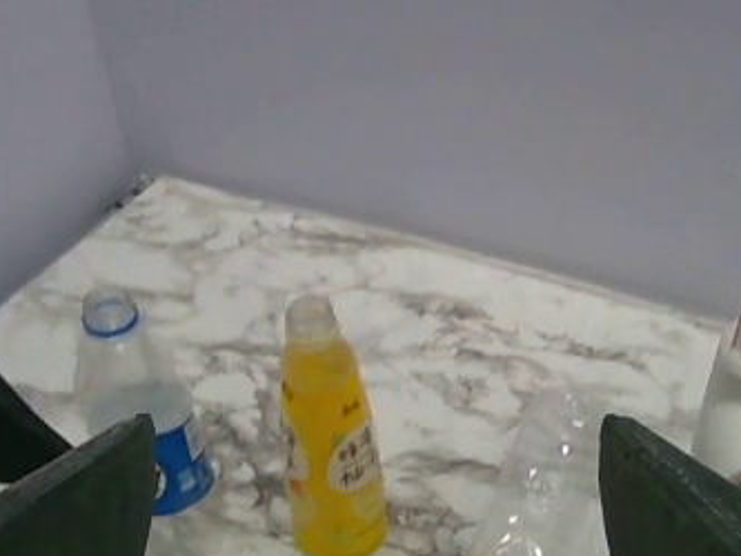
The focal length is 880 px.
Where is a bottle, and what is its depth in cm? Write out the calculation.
Location: (334, 459)
Edges: (288, 436), (372, 424)
Apparent size = √((372 − 288)² + (436 − 424)²) = 85 px
Real size ≈ 5.2 cm
Distance = focal length × real size ÷ apparent size = 880 × 5.2 ÷ 85 = 53.8 cm
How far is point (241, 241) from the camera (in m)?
0.90
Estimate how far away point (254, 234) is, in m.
0.91
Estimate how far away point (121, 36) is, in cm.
90.8
